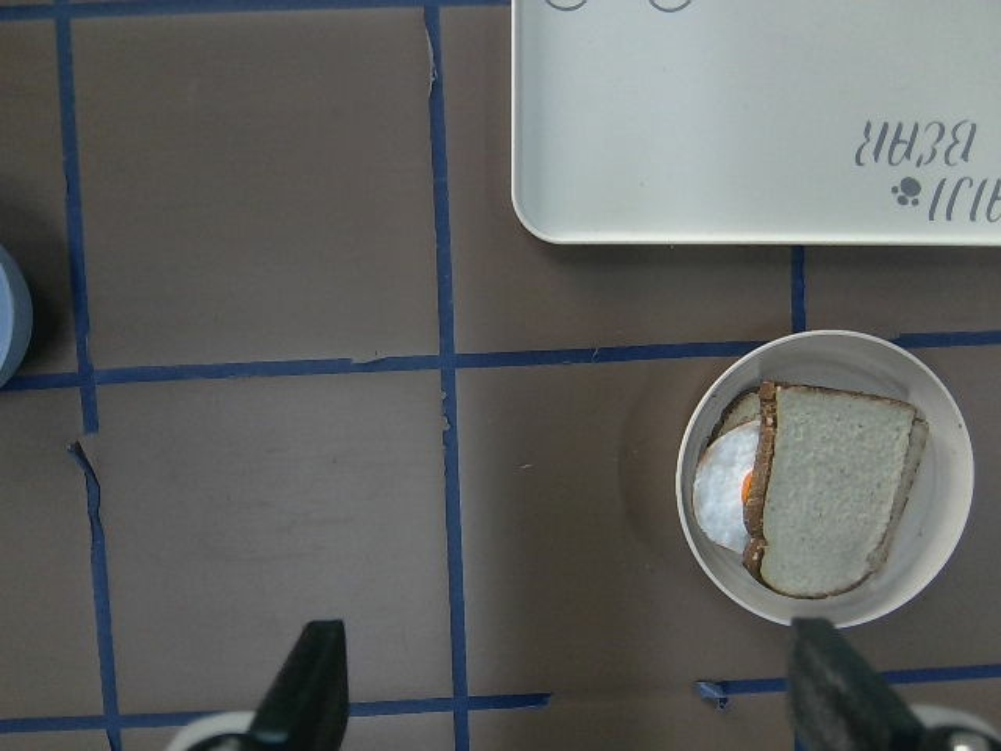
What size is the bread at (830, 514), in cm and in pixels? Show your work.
Physical size: about 13.6 cm
Opposite edges: (820, 597), (845, 391)
Apparent size = sqrt((845 - 820)^2 + (597 - 391)^2) = 208 px
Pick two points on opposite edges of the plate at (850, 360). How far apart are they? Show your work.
Physical size: about 19.9 cm
Opposite edges: (678, 470), (971, 485)
Apparent size = sqrt((971 - 678)^2 + (485 - 470)^2) = 293 px
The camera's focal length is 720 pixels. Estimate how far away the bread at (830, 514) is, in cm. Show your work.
Distance from the camera = focal length * physical size / apparent size = 720 * 13.6 / 208 = 47.1 cm
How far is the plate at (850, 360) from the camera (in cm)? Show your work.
Distance from the camera = focal length * physical size / apparent size = 720 * 19.9 / 293 = 48.9 cm
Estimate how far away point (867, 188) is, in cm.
49.2
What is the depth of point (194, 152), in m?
0.48
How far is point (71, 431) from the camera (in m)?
0.49
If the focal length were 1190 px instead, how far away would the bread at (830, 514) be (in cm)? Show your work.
Distance from the camera = focal length * physical size / apparent size = 1190 * 13.6 / 208 = 77.8 cm
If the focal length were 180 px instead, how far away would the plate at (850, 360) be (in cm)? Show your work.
Distance from the camera = focal length * physical size / apparent size = 180 * 19.9 / 293 = 12.2 cm
